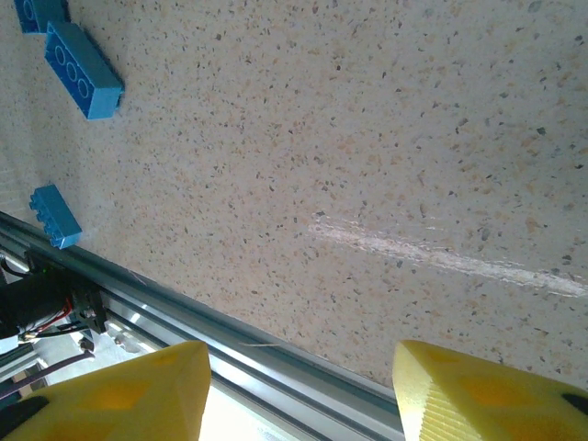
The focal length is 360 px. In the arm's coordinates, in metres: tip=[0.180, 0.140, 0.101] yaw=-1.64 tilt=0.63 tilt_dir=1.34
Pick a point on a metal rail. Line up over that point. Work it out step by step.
Metal rail: pixel (332, 403)
Where the gripper would land: (419, 239)
Gap right in the picture ≈ -0.045 m
Gap up in the picture ≈ -0.130 m
Picture right, in the arm's axes = (cos(yaw), sin(yaw)) = (cos(-1.64), sin(-1.64)) = (-0.069, -0.998)
Picture up, in the arm's axes = (-sin(yaw), cos(yaw)) = (0.998, -0.069)
Move = gap right · picture right + gap up · picture up = -0.045 · (-0.069, -0.998) + (-0.130) · (0.998, -0.069) = (-0.127, 0.054) m
Target = tip + move = (0.180, 0.140) + (-0.127, 0.054) = (0.053, 0.194) m
Distance to move = √((-0.127)² + 0.054²) = 0.138 m
Lined up already (within 0.02 m)? 0.138 ≥ 0.02, so no
